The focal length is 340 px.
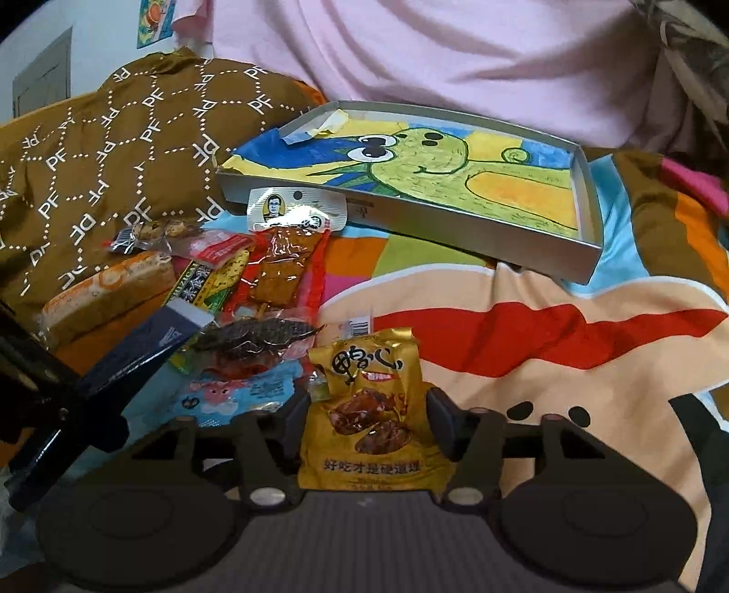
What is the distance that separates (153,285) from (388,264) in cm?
19.6

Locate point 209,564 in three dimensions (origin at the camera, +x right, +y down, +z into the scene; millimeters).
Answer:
(-23, 36, 35)

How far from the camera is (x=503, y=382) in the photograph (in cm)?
18.7

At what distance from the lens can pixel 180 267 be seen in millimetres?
255

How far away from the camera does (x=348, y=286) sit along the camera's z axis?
0.807 ft

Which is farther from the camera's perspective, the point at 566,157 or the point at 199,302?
the point at 566,157

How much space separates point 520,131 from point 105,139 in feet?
1.789

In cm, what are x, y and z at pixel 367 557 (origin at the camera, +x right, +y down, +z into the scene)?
(0.0, 3.5, 4.1)

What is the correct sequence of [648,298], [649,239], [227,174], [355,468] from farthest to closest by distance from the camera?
[227,174], [649,239], [648,298], [355,468]

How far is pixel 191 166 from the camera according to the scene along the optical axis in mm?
300

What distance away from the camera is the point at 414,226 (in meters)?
0.246

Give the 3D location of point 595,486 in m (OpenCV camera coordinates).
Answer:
(0.046, 0.034, 0.050)

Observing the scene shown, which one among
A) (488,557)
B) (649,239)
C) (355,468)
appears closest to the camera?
(488,557)

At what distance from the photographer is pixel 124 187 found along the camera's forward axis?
0.267 metres

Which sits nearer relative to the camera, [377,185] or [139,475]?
[139,475]

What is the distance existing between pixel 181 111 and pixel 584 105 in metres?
0.556

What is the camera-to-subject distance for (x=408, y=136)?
393 mm

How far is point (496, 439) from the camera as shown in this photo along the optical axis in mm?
79

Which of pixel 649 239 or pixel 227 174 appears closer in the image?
pixel 649 239

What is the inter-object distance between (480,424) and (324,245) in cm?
19.5

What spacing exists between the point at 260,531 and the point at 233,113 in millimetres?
413

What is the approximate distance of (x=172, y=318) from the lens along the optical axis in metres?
0.140

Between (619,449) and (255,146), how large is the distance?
41.8cm
